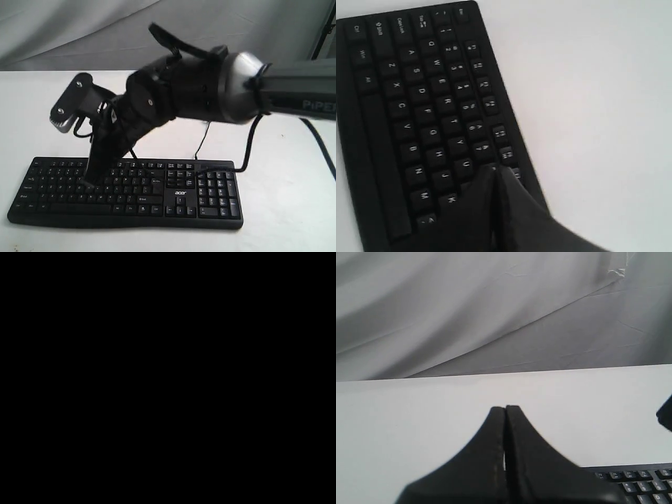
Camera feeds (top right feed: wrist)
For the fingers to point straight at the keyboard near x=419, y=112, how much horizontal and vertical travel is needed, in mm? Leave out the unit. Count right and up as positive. -61, 1
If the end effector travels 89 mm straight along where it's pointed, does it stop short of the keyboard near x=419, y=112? Yes.
